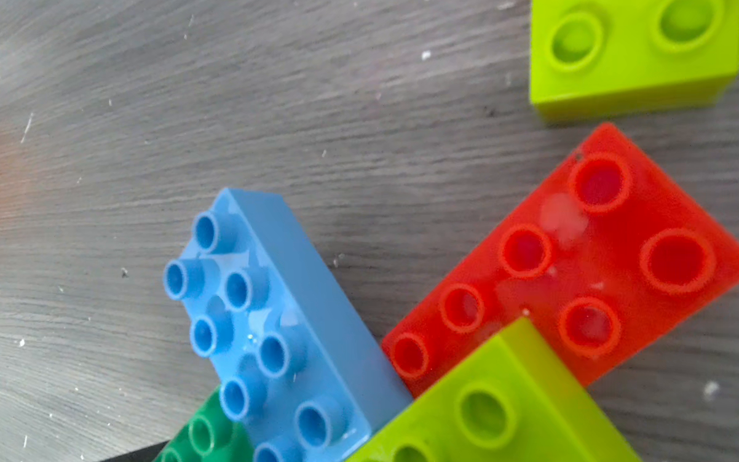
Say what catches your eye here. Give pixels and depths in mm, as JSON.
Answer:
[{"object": "loose lime brick", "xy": [634, 8], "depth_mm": 74}, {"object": "red brick", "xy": [576, 265], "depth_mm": 72}]

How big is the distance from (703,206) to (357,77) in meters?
0.091

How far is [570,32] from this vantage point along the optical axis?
7.9 cm

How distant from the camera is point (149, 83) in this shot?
0.589 ft

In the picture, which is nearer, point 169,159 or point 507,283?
point 507,283

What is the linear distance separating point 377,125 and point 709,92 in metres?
0.076

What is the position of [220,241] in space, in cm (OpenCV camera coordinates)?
(-3.3, 0.3, 9.4)

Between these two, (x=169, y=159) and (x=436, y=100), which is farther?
(x=169, y=159)

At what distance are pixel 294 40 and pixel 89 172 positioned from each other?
0.440ft

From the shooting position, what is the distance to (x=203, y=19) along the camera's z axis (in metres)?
0.161

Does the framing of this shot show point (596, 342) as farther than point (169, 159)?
No

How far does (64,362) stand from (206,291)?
18.6 cm

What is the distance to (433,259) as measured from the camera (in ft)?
0.371

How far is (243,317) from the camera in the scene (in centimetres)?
9.6

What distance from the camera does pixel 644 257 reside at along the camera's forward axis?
0.064 meters

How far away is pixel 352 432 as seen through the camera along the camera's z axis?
78 millimetres

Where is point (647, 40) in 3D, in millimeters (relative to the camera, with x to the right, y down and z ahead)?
(48, -30, 73)

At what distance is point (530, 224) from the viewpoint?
7.5 cm
